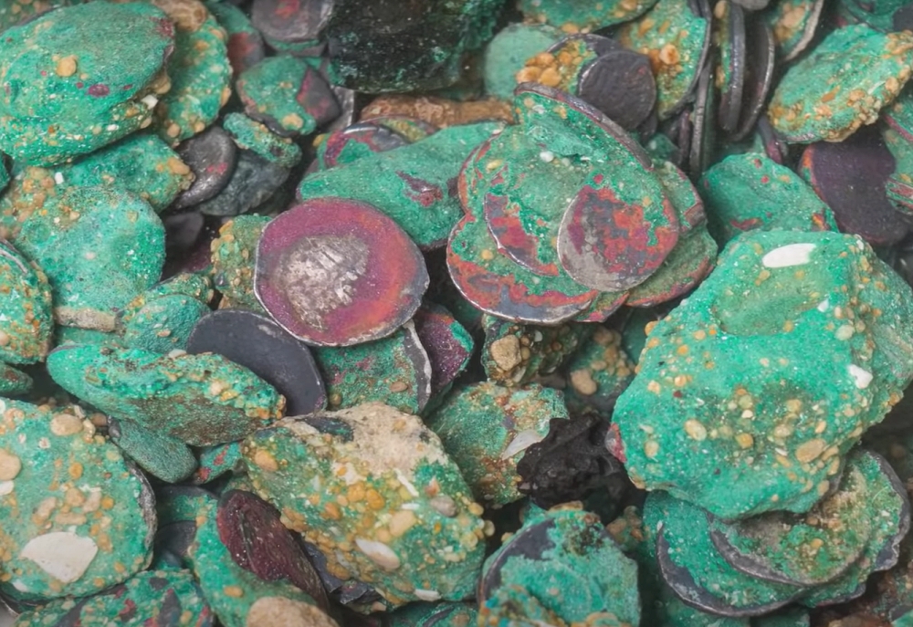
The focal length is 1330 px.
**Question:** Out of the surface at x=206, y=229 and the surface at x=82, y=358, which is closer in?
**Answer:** The surface at x=82, y=358, it seems.

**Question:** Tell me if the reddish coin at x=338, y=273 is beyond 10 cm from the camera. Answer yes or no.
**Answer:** Yes

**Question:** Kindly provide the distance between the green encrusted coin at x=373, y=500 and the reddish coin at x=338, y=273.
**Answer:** Somewhere around 2.7 cm.

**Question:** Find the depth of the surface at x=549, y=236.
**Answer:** Depth: 15.1 cm.

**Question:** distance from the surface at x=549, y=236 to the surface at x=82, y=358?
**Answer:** About 5.4 cm.

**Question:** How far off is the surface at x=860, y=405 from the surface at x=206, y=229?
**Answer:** Somewhere around 8.3 cm.

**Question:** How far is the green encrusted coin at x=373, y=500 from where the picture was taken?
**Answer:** The green encrusted coin at x=373, y=500 sits about 14.1 cm away.

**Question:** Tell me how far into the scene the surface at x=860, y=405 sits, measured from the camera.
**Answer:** The depth is 13.9 cm.

